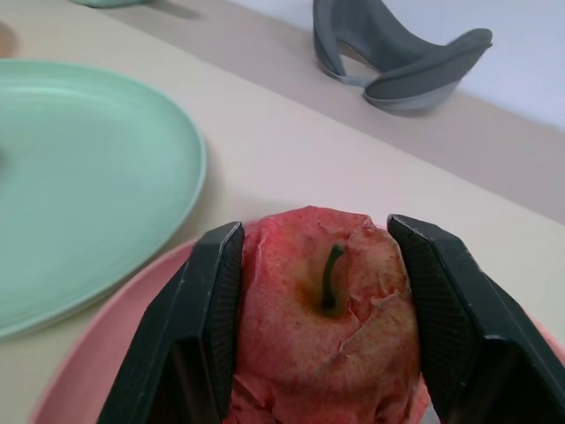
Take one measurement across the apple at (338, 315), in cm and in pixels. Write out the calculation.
Physical size ~ 3.8 cm
Edges: (240, 315), (414, 315)
Apparent size = 414 - 240 = 174 px
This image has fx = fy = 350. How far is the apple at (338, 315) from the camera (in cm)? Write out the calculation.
Depth = focal length * physical size / apparent size = 350 * 3.8 / 174 = 7.6 cm
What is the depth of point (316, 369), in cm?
6.8
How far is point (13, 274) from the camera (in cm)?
13.8
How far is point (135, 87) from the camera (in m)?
0.24
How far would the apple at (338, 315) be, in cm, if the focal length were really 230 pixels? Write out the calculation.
Depth = focal length * physical size / apparent size = 230 * 3.8 / 174 = 5.0 cm
